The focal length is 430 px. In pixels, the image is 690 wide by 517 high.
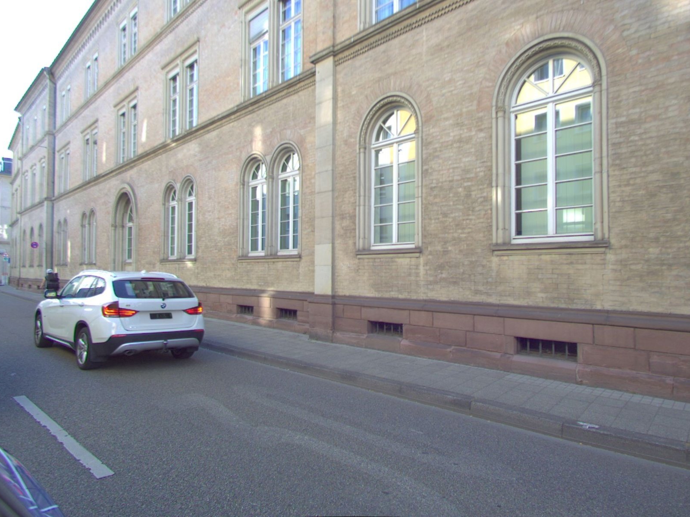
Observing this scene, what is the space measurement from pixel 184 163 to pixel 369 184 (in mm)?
8709

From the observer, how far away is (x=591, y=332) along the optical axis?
538cm

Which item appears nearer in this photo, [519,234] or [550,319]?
[550,319]

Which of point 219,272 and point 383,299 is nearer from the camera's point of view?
point 383,299

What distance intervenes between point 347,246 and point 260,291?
3671 mm

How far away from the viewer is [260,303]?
1114 cm

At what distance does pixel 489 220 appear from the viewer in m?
6.46

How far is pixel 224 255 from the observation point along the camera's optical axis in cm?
1263

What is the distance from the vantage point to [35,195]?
1215 inches

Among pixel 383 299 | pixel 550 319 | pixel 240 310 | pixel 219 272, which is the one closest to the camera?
pixel 550 319

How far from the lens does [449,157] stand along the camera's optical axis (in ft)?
22.9

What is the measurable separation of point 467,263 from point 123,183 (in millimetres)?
17067

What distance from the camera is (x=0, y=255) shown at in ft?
174

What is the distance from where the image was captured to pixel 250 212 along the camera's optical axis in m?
12.2

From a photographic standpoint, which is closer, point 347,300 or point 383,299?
point 383,299

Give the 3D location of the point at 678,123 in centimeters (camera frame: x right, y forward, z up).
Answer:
(383, 485, 151)

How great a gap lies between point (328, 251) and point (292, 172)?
291 cm

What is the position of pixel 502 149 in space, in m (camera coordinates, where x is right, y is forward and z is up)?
(2.36, 6.37, 1.58)

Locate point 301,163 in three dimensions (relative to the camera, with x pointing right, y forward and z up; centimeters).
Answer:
(-104, 1024, 218)

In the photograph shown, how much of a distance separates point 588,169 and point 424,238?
8.63 feet

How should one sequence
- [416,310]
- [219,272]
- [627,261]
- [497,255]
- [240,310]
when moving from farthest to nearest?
[219,272]
[240,310]
[416,310]
[497,255]
[627,261]

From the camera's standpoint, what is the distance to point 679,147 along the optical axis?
4.83m

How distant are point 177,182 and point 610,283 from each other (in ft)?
44.7
